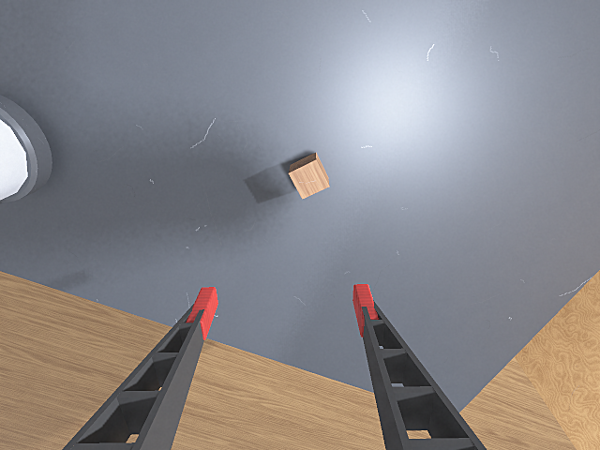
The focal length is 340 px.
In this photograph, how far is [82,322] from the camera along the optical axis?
4.590 feet

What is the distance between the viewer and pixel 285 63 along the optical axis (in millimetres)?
249

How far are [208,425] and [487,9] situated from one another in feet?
6.317

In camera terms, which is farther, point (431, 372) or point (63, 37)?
point (431, 372)

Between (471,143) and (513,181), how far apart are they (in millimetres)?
52

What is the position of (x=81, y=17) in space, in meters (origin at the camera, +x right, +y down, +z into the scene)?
(-0.158, -0.150, 0.242)

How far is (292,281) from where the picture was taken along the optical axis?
33.6cm

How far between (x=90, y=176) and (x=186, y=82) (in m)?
0.124

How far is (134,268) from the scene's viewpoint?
1.104ft

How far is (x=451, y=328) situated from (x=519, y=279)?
8.3cm

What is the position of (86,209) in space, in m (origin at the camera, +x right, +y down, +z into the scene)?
(-0.197, -0.014, 0.310)

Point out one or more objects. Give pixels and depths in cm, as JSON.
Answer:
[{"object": "block", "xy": [308, 175], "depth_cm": 26.2}]

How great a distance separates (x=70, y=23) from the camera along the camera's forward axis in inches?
9.60

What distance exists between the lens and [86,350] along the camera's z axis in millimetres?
1471

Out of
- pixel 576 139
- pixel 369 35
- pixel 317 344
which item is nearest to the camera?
pixel 369 35

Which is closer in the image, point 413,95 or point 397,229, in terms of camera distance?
point 413,95

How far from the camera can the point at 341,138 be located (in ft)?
0.892

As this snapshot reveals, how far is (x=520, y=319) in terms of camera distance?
0.344 metres
